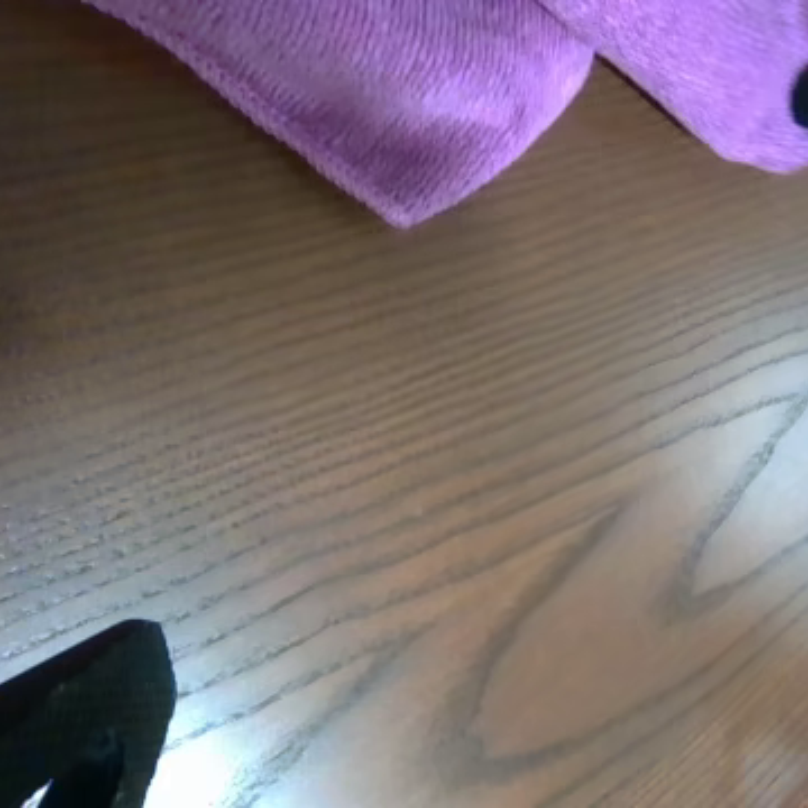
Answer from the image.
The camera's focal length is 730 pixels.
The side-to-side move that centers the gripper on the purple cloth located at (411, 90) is 0.019 metres to the left.
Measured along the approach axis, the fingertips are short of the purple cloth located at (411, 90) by 0.110 metres.
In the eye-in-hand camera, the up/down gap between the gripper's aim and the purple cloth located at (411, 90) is 0.064 metres up.
